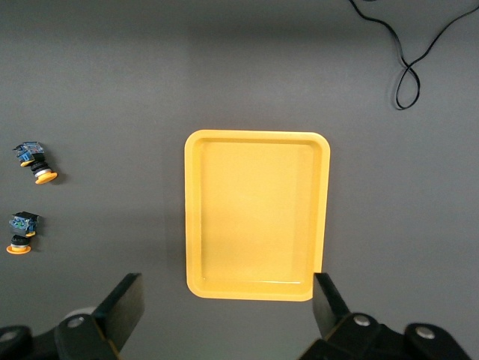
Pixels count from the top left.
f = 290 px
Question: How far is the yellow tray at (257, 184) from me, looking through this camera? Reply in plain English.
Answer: The yellow tray at (257, 184) appears at a camera distance of 56.2 cm.

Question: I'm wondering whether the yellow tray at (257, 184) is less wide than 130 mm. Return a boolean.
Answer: False

